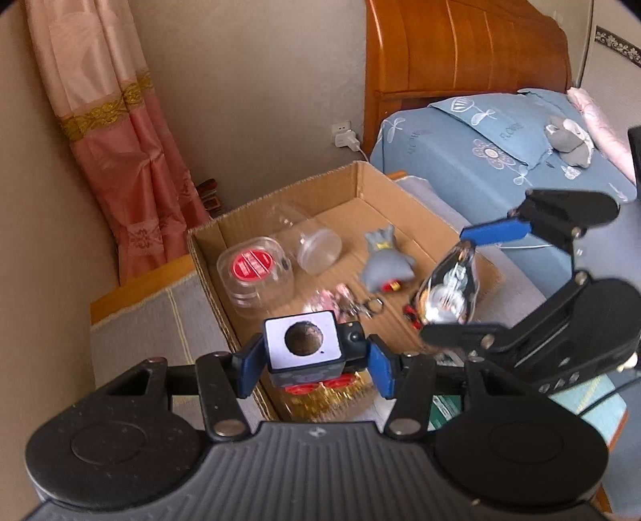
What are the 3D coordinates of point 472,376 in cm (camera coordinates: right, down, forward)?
(4.7, 3.2, 7.8)

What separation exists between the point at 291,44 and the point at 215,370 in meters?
1.028

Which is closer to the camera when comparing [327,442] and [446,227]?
[327,442]

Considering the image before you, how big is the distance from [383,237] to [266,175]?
89.6 cm

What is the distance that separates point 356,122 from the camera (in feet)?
3.651

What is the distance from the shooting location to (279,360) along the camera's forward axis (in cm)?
12.0

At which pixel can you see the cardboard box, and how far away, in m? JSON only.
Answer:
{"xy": [281, 204], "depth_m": 0.365}

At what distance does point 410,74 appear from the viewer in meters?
0.823

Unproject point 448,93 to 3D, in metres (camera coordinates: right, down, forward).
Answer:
(0.500, -0.670, 0.916)

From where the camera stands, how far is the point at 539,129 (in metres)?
0.761

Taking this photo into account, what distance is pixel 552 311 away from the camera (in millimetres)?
109

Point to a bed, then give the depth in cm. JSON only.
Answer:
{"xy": [521, 160], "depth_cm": 70.8}

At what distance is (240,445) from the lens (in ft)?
0.170

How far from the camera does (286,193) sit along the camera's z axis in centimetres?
36.0

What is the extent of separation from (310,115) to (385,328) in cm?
95.2

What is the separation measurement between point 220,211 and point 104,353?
28.51 inches

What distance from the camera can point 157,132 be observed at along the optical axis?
1.969 feet

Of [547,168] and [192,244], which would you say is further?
[547,168]

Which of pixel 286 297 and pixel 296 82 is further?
pixel 296 82
